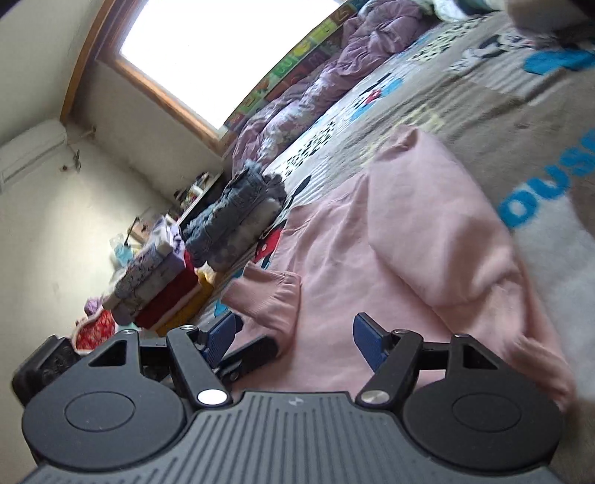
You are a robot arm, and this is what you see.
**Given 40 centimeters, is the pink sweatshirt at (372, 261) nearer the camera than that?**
Yes

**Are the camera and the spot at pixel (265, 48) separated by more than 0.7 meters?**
Yes

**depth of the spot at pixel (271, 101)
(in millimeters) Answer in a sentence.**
The camera sees the spot at pixel (271, 101) at a depth of 1636 millimeters.

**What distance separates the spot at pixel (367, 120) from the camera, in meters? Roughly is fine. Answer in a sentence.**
Looking through the camera, the spot at pixel (367, 120) is about 0.52 meters away.

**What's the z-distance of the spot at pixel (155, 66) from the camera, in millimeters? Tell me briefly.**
The depth of the spot at pixel (155, 66) is 1606 millimeters.

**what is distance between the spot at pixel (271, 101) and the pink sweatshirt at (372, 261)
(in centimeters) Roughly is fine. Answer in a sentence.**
The straight-line distance between the spot at pixel (271, 101) and the pink sweatshirt at (372, 261) is 175 centimeters.

